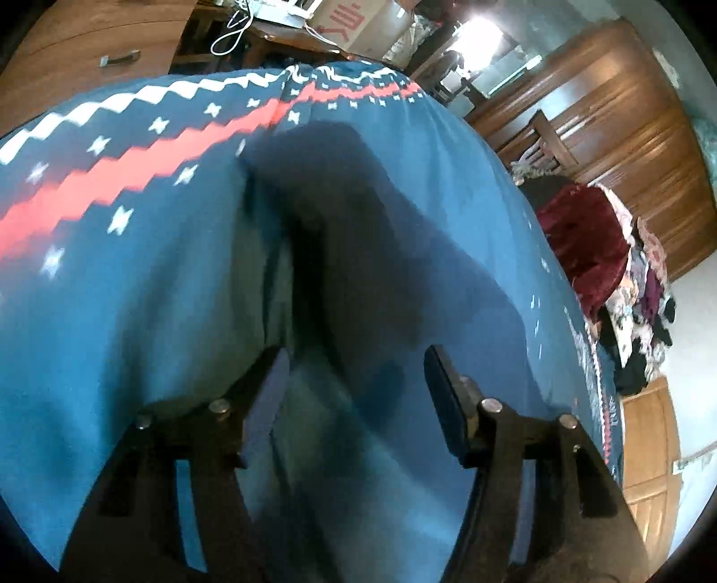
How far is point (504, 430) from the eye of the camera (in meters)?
0.065

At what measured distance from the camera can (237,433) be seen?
6.4cm

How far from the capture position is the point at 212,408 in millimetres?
71

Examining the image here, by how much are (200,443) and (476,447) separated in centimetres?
7.8

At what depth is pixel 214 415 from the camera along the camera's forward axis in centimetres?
6.8

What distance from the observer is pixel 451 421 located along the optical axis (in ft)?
0.273

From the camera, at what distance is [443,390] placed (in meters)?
0.095

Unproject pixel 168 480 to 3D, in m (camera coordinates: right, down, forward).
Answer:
(-0.053, 0.055, 0.050)

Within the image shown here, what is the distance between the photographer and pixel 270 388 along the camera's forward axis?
9.3cm

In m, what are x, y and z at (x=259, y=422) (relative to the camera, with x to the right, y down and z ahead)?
(-0.031, 0.044, 0.077)

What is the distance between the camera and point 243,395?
7.9 cm

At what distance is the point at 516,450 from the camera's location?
0.188 feet

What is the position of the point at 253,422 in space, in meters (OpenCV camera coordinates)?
(-0.031, 0.042, 0.073)

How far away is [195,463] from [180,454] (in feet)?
0.055
